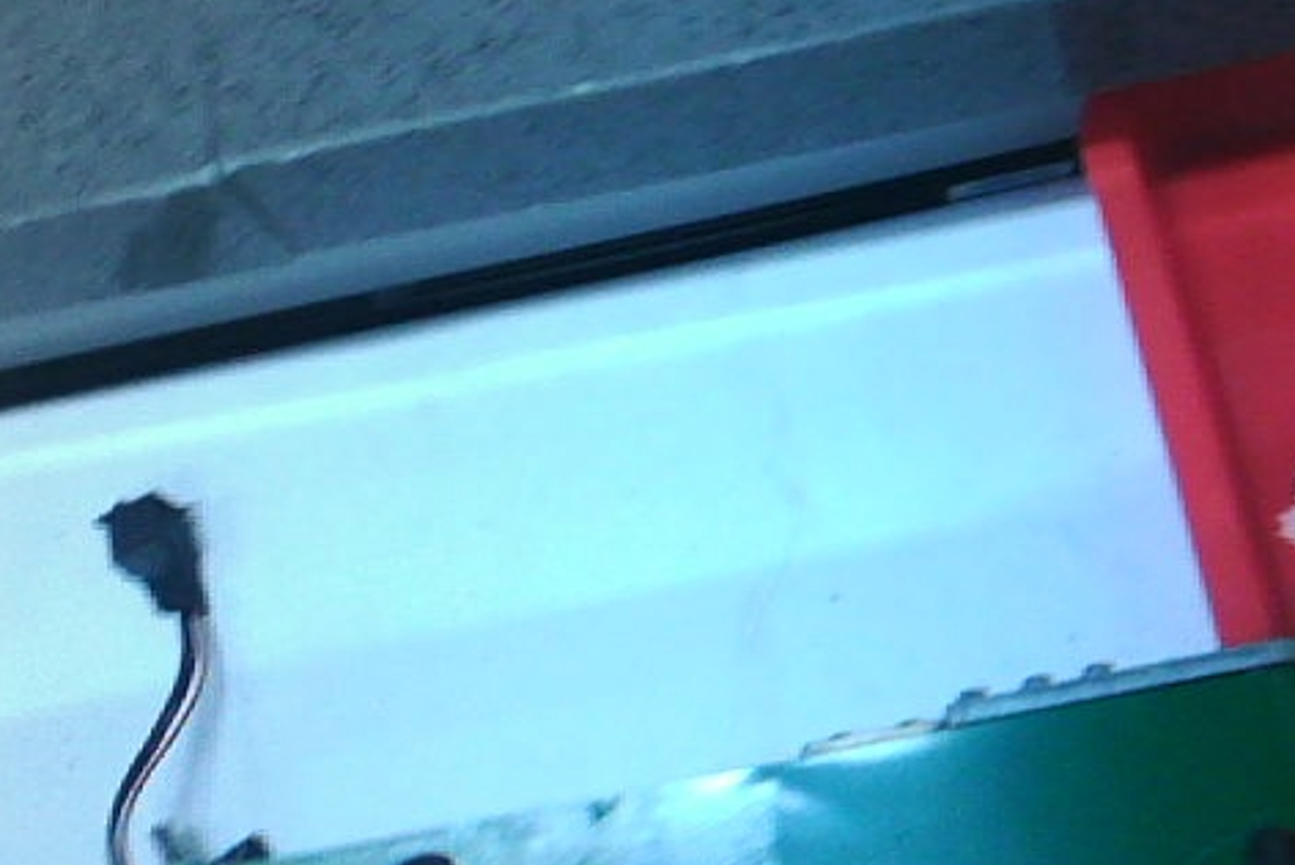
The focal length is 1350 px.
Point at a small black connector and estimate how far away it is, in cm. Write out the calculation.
Position in the image: (152, 539)
Edges: (139, 499), (176, 611)
Size in pixels = √((176 − 139)² + (611 − 499)²) = 118 px
True size ≈ 3.5 cm
Distance from the camera = focal length × true size / size in pixels = 1350 × 3.5 / 118 = 40.0 cm
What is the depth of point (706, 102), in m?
0.34
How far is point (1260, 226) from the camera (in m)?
0.39
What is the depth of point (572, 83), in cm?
33.0
